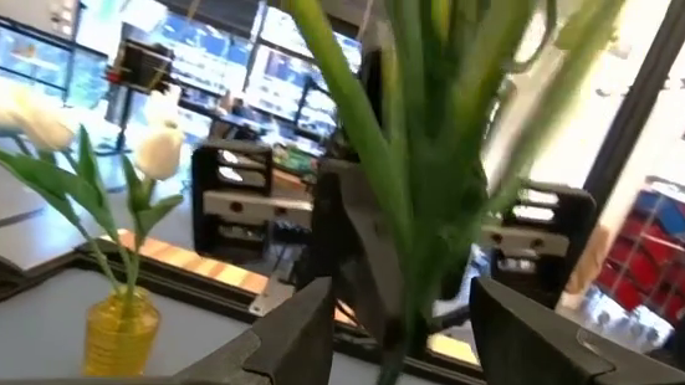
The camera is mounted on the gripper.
Q1. Is less or more of the yellow vase found on the photo's right half than on its left half?
A1. Less.

Q2. Pulling the yellow vase to centre it in the picture: is the leading edge its right or left side?
A2. Right.

